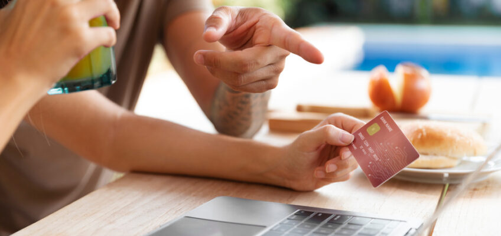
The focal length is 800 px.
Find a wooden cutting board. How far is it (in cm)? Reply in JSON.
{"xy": [321, 112], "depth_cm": 129.5}
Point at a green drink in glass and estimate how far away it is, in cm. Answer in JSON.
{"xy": [90, 69], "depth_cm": 78.0}
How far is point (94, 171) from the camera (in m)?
1.32
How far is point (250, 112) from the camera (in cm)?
116.3
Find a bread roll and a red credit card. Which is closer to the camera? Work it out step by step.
Bread roll: at (442, 144), depth ≈ 95.9 cm
Red credit card: at (381, 149), depth ≈ 83.7 cm
Comparison: 83.7 < 95.9
Closer: red credit card
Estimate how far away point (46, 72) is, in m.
0.70
